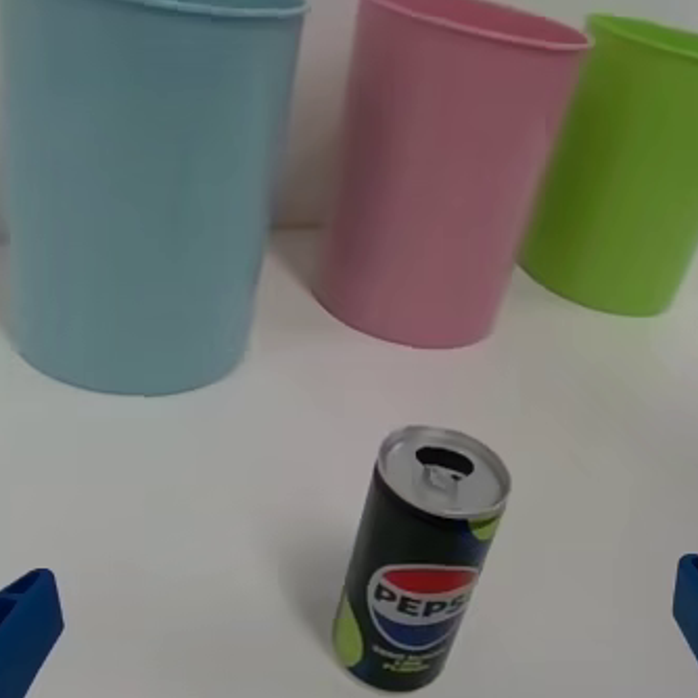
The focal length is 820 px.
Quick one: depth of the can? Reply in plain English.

The camera's distance to the can comes out to 30.5 cm.

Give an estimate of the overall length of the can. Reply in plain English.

In the real world, the longest dimension of the can is about 11.2 cm.

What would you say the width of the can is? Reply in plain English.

The can is roughly 5.1 cm across.

